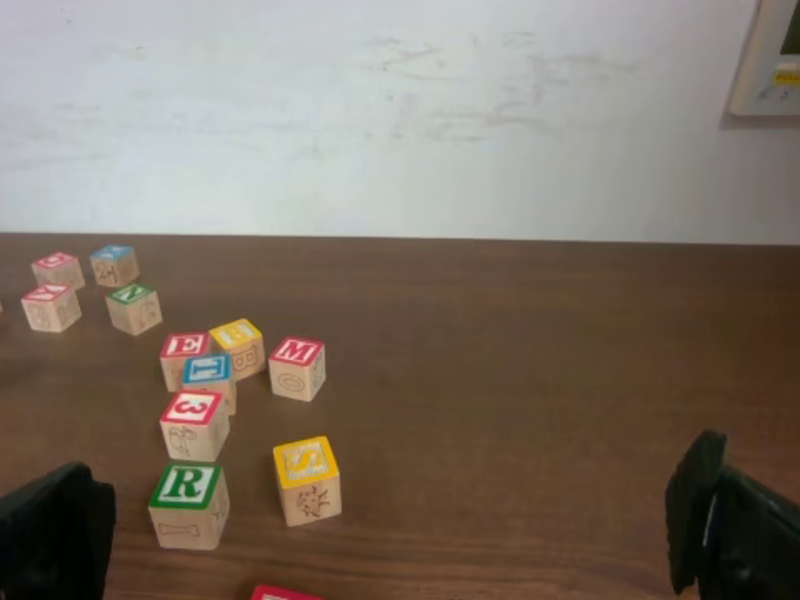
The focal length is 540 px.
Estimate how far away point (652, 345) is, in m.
0.430
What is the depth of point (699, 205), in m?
0.582
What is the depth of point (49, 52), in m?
0.551
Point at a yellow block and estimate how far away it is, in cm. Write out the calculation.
Position in the image: (305, 460)
Edge pixels: (277, 469), (332, 455)
Size in the image = √((332 − 277)² + (469 − 455)²) = 57 px
Real size ≈ 3.0 cm
Distance from the camera = focal length × real size ÷ size in the image = 540 × 3.0 ÷ 57 = 28.4 cm
